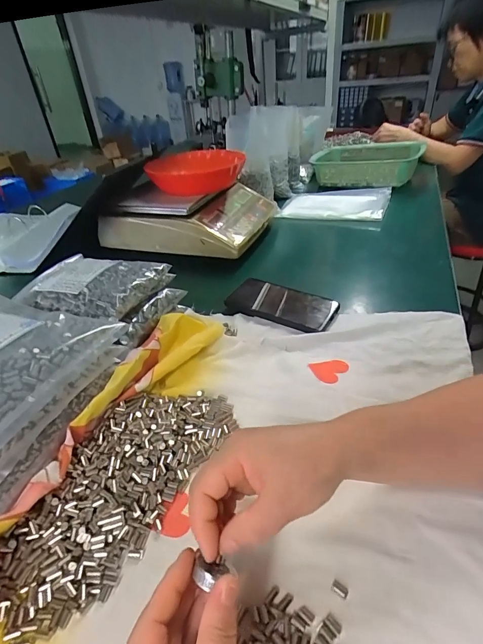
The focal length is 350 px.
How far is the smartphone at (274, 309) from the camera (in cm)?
53.7
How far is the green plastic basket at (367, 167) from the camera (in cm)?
103.1
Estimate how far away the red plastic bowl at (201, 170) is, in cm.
77.4
